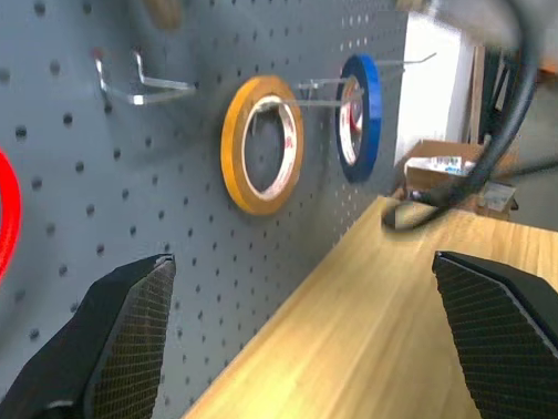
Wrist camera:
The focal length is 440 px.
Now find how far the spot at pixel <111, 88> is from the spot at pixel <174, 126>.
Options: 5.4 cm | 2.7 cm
5.4 cm
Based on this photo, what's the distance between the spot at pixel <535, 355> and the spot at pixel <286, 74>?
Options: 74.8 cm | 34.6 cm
34.6 cm
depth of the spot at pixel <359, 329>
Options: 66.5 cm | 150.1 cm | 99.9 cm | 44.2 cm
44.2 cm
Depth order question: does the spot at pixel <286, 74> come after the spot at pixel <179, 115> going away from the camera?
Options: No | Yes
Yes
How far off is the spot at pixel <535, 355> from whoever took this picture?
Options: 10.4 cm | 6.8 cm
6.8 cm
